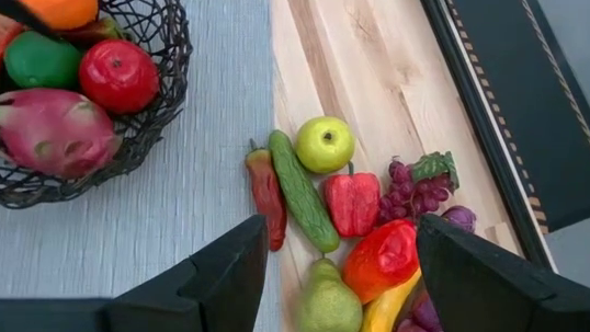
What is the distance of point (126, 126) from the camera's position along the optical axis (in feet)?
1.424

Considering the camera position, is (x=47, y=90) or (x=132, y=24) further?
(x=132, y=24)

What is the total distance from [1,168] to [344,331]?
41.3cm

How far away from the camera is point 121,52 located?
39.2 centimetres

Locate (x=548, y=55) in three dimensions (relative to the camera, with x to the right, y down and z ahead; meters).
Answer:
(1.293, -0.565, 1.761)

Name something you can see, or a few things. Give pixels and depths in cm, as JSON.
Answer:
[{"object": "loose produce", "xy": [332, 238], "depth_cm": 42.0}]

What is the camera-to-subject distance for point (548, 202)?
151.1 centimetres

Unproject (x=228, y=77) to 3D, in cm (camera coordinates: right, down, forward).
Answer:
(-9.0, -12.2, 49.5)

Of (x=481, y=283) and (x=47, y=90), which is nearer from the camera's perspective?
(x=481, y=283)

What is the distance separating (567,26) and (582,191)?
0.926 metres

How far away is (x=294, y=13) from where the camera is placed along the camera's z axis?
54.1 centimetres

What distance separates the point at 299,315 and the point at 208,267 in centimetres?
34.0

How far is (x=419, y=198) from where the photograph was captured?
0.436m

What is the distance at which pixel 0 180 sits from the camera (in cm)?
36.1

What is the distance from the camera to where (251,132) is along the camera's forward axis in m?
0.478

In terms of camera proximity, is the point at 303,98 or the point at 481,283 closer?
the point at 481,283

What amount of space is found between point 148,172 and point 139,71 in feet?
0.392

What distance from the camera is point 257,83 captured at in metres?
0.499
